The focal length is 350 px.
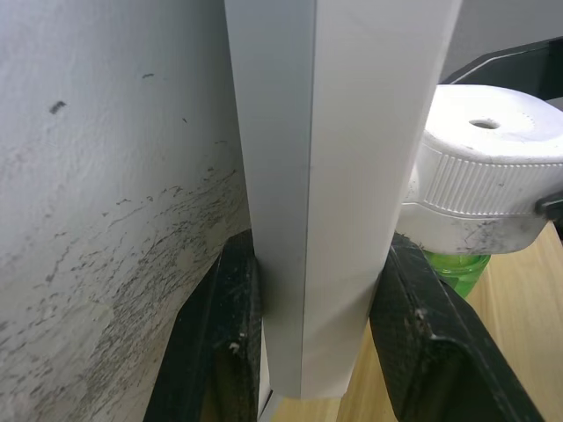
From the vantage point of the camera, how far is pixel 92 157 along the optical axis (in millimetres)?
69

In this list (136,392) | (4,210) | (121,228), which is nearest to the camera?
(4,210)

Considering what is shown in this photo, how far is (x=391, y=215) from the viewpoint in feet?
0.21

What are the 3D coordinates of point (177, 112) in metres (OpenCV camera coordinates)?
(-0.025, -0.023, 0.082)

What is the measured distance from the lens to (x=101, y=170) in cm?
7.1

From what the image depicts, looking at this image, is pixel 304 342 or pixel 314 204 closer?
pixel 314 204

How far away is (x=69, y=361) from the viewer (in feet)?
0.27

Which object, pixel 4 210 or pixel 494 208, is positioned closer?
pixel 4 210

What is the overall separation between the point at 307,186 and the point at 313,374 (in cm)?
6.6

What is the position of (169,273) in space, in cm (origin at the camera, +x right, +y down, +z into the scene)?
(-3.4, 1.9, 10.5)

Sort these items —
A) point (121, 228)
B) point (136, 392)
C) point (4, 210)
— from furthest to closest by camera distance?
point (136, 392) > point (121, 228) > point (4, 210)

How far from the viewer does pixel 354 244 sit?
0.07 m

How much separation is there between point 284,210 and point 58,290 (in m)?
0.05

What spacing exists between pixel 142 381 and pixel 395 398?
8.4 cm

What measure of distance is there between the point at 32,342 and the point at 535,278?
0.51m

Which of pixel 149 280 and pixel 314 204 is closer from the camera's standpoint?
pixel 314 204

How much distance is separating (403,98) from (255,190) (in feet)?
0.10

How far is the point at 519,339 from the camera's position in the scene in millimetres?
353

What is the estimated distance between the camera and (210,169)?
10.3cm

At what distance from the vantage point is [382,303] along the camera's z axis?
0.07m

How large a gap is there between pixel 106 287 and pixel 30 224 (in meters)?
0.03

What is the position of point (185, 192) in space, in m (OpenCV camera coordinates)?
(-0.027, -0.005, 0.097)

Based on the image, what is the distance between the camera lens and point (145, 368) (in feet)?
0.37
